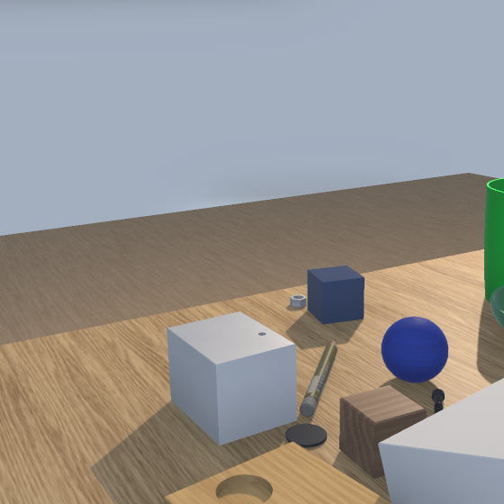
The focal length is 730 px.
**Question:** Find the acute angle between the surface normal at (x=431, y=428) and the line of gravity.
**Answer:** Approximately 18 deg

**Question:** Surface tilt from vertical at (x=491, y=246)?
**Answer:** Approximately 2 deg

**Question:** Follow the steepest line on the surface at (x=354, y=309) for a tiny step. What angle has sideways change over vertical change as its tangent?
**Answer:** Approximately 0 deg

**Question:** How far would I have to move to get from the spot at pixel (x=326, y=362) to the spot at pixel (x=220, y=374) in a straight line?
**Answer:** Approximately 5 in

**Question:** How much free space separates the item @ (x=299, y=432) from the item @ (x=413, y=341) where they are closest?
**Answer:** Approximately 3 in

